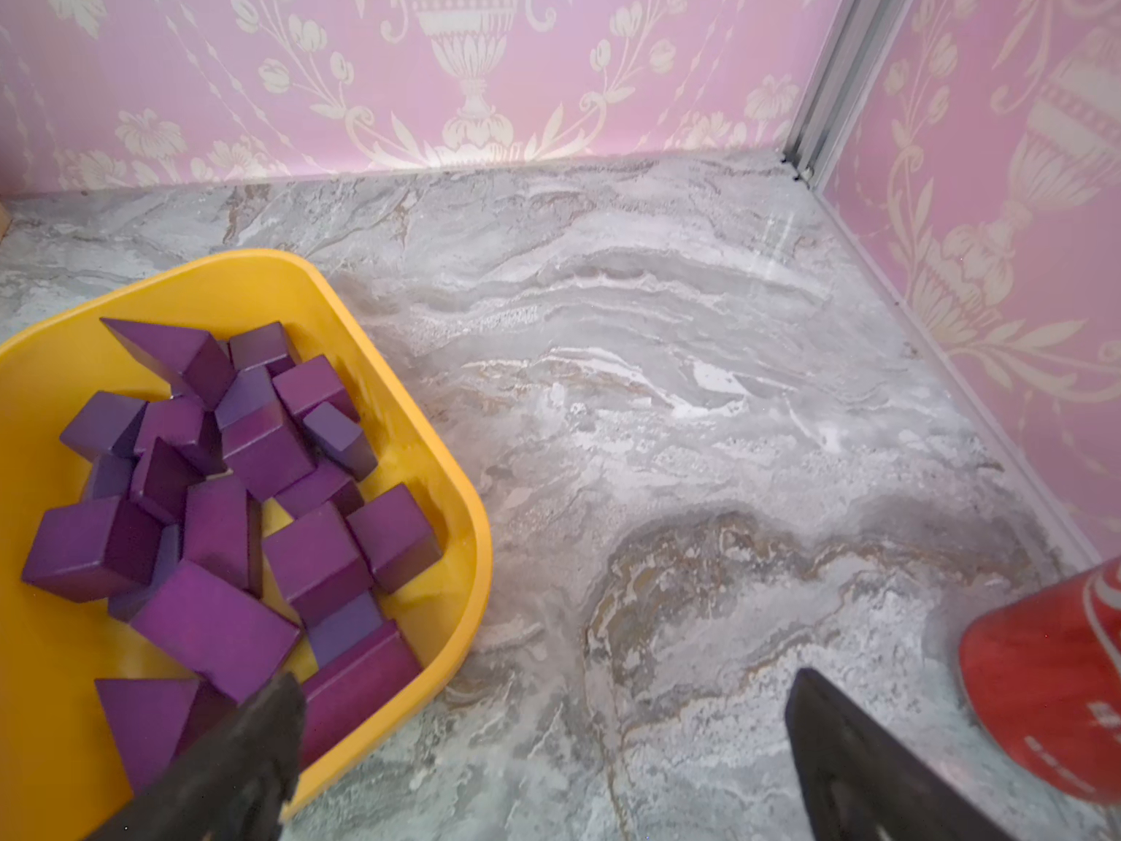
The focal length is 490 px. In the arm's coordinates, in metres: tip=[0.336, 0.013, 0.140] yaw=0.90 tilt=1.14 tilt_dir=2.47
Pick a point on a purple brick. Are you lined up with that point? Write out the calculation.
Purple brick: at (91, 557)
Spot straight below the gripper: (537, 772)
Offset right in the image ≈ -0.173 m
Offset up in the image ≈ 0.058 m
Image right, in the arm's axes = (cos(yaw), sin(yaw)) = (cos(0.90), sin(0.90)) = (0.622, 0.783)
Image up, in the arm's axes = (-sin(yaw), cos(yaw)) = (-0.783, 0.622)
Move = offset right × image right + offset up × image up = -0.173 × (0.622, 0.783) + 0.058 × (-0.783, 0.622) = (-0.153, -0.099) m
Goal = tip + move = (0.336, 0.013) + (-0.153, -0.099) = (0.183, -0.086) m
Length of the move = √((-0.153)² + (-0.099)²) = 0.182 m
Lined up (within 0.02 m)? 0.182 ≥ 0.02, so no
